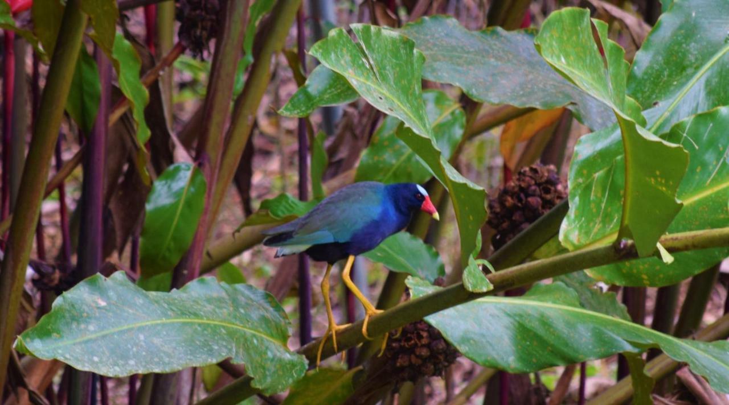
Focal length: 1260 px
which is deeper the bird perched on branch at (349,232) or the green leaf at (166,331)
The bird perched on branch is the farther one.
